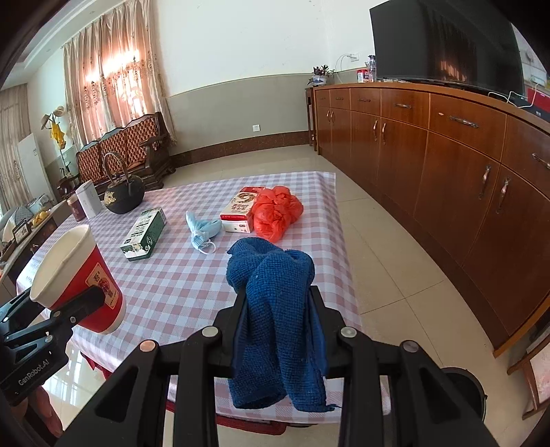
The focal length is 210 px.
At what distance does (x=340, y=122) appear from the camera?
57.88 inches

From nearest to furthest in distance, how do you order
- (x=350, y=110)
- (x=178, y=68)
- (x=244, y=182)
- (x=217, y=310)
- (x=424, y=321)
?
(x=217, y=310), (x=244, y=182), (x=424, y=321), (x=350, y=110), (x=178, y=68)

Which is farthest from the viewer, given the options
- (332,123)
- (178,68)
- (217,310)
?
(178,68)

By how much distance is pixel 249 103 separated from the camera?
85.91 inches

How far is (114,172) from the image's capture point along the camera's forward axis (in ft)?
5.734

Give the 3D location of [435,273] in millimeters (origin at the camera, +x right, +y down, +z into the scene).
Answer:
(716, 164, 750)

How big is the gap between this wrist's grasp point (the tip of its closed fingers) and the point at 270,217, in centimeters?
19.1

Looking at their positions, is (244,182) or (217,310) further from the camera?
(244,182)

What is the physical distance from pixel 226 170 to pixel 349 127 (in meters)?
1.292

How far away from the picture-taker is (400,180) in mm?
961

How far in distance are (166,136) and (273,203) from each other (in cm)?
256.1

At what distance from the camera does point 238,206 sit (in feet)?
1.184

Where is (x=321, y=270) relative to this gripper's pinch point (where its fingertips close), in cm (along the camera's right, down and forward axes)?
(5.5, 0.6, 13.6)

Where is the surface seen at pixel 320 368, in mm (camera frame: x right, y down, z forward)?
(16, 49, 67)

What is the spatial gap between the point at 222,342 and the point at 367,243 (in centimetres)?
101.0

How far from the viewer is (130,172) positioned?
172.8 cm

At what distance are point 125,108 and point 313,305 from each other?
3.164 m

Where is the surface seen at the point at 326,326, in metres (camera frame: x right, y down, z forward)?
(0.020, 0.037, 0.080)

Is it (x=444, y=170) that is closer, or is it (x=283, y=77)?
(x=444, y=170)

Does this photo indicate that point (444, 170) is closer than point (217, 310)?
No

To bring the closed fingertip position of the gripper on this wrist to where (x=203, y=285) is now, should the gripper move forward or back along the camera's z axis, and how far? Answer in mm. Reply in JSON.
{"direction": "forward", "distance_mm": 140}

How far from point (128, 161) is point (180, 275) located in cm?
268.9

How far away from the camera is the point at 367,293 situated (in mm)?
745

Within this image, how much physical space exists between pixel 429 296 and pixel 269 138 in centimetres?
247.5

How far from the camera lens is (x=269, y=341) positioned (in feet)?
0.300

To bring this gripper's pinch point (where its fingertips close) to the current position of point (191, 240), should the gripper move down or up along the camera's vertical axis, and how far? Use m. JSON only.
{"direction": "up", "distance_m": 0.032}

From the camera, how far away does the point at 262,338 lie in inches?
3.63
